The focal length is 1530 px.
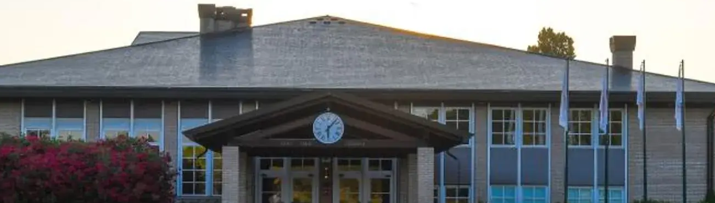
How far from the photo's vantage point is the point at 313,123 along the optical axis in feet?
134

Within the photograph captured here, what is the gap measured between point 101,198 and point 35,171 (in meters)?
2.03

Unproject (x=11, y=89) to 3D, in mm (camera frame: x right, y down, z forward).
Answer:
(-10839, -370, 47878)

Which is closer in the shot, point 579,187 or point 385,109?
point 385,109

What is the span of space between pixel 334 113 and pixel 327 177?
431 centimetres

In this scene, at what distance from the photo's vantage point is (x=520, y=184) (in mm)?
49152

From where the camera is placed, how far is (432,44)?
188ft

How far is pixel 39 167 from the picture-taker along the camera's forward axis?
143 feet

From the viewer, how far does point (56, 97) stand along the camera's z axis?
48536 millimetres

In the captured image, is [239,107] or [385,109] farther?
[239,107]

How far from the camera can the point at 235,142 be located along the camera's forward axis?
134 ft

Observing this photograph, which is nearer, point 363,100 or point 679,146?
point 363,100

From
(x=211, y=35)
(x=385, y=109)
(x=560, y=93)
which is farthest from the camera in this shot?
(x=211, y=35)

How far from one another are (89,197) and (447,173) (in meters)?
11.8

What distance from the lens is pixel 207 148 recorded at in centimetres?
4417

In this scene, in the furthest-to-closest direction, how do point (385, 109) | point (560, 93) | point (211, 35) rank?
point (211, 35) > point (560, 93) > point (385, 109)

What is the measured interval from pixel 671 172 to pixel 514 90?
5938 mm

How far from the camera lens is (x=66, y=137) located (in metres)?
48.5

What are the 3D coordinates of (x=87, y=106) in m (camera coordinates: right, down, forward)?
(-8.62, 0.17, 48.73)

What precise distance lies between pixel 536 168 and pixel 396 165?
626cm

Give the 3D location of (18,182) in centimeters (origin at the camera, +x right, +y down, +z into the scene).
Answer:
(-959, 230, 4337)

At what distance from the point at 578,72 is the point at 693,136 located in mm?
4743

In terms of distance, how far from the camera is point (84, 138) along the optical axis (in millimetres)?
48861
